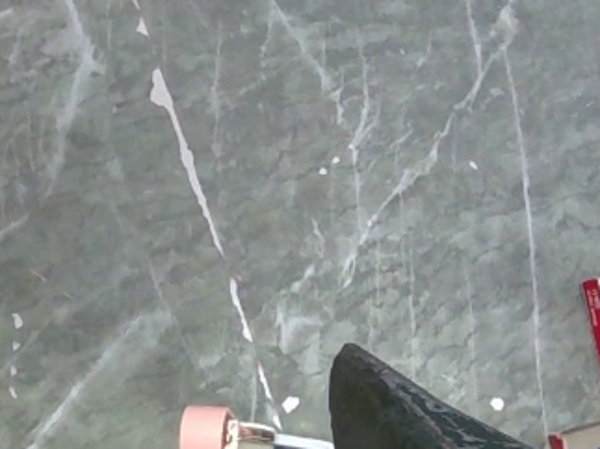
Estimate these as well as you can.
**Question:** How far is pixel (389, 121) located from pixel (552, 384) in centimetres? Digits only.
**Answer:** 16.2

**Question:** How far does pixel (194, 145) sit from pixel (60, 56) in centimetres? Digits only.
**Answer:** 7.8

**Question:** How far is pixel (125, 416) from where the picture was taken in centimetres? Digits only.
**Answer:** 33.4

